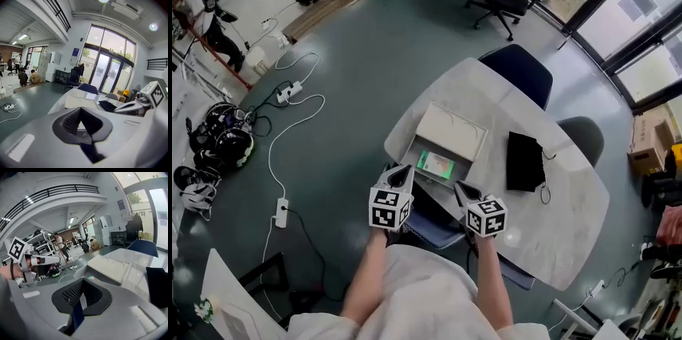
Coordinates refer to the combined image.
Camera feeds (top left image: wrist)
Query: Can you tell how far the lid seen at (79, 102) is from the camera? Measure in meters.
Result: 0.35
Query: Can you tell if the spot at pixel (101, 69) is closer to the camera than the spot at pixel (34, 94)? Answer yes or no.
Result: No
Query: Estimate the camera's range to the spot at pixel (37, 59). Measure in meters.
Result: 2.63
Query: Tell me how far into the scene the spot at pixel (101, 42) sits, measured from the camera. Measure in meters.
Result: 2.41
